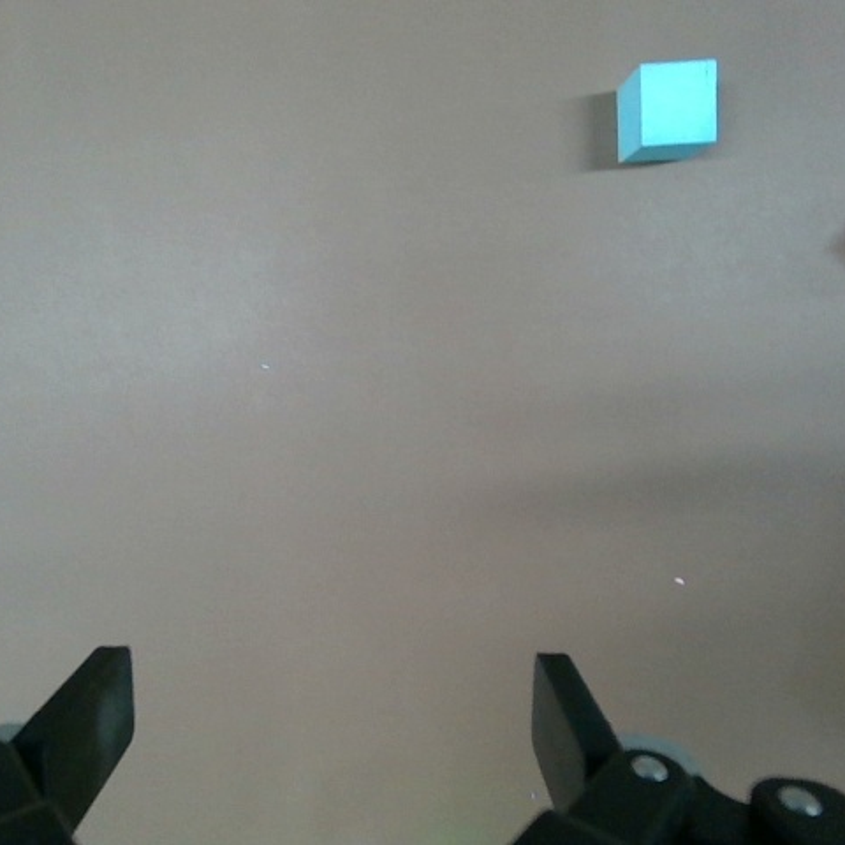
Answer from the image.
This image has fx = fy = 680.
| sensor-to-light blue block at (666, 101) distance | 53 cm |
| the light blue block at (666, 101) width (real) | 8 cm |
